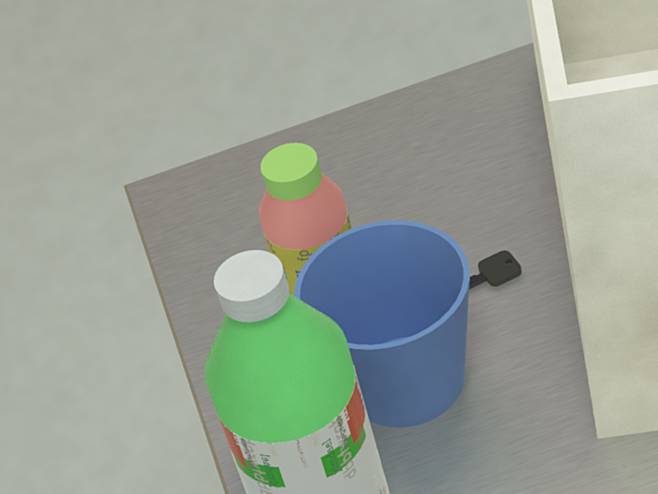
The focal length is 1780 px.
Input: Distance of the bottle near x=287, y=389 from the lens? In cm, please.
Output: around 76.8 centimetres
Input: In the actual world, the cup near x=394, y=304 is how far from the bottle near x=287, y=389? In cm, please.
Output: around 18.5 centimetres
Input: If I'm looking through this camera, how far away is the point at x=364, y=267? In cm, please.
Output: around 92.8 centimetres
